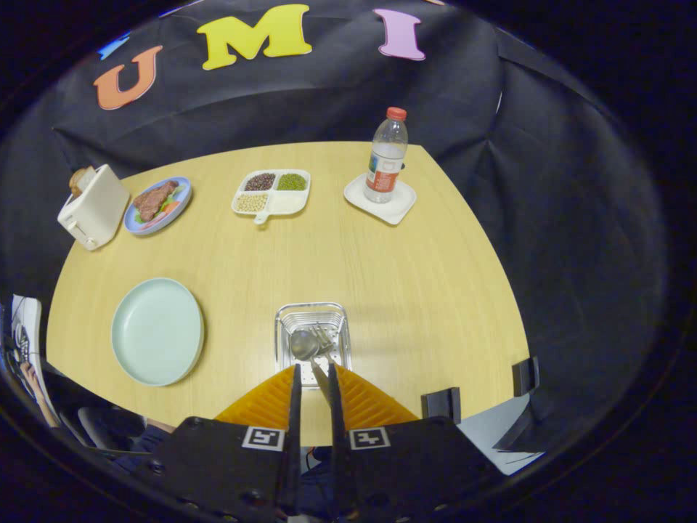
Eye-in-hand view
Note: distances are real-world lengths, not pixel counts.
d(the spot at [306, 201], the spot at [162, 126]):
0.721 metres
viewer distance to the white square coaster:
0.469 metres
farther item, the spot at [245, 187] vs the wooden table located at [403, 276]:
the spot at [245, 187]
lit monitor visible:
no
